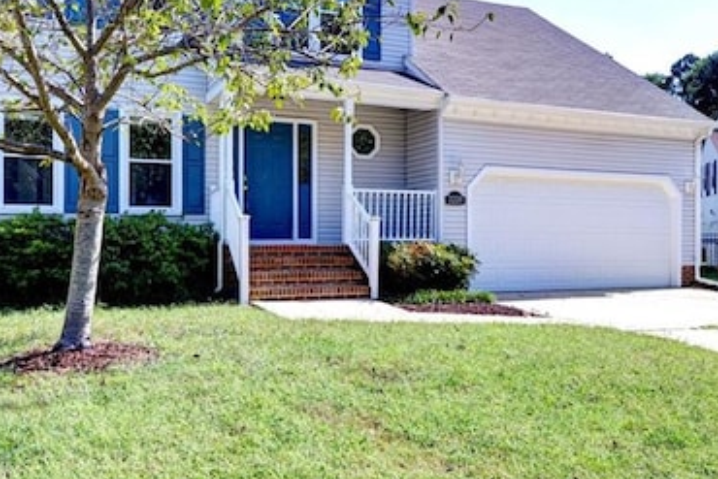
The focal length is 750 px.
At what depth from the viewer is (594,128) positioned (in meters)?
13.0

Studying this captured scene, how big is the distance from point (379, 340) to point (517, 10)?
39.3 ft

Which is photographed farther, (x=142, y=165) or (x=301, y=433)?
(x=142, y=165)

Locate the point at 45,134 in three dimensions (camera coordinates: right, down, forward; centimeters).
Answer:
(-460, -155, 1101)

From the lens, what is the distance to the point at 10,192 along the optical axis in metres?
10.9

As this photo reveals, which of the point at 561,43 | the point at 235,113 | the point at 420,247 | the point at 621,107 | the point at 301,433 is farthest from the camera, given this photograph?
the point at 561,43

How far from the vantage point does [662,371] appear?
596 centimetres

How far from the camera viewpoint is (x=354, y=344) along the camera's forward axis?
6.80m

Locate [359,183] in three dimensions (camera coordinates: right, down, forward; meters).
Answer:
(0.02, -0.98, 12.79)

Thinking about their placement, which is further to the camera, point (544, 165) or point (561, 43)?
point (561, 43)

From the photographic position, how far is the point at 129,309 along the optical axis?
30.4ft

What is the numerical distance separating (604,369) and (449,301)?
461 centimetres

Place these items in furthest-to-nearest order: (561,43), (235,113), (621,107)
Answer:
(561,43) → (621,107) → (235,113)

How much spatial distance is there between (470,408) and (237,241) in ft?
19.5

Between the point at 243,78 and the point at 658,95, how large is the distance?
413 inches

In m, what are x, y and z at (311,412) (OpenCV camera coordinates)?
(-0.29, 1.05, 4.70)

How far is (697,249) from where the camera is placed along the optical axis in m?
14.4

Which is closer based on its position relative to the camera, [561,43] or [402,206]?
[402,206]

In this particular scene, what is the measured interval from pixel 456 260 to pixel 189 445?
7.39 m

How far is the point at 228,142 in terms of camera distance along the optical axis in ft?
36.8

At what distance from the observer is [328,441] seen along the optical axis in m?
4.17

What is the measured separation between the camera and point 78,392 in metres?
5.07

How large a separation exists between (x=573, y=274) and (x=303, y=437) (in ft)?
32.8
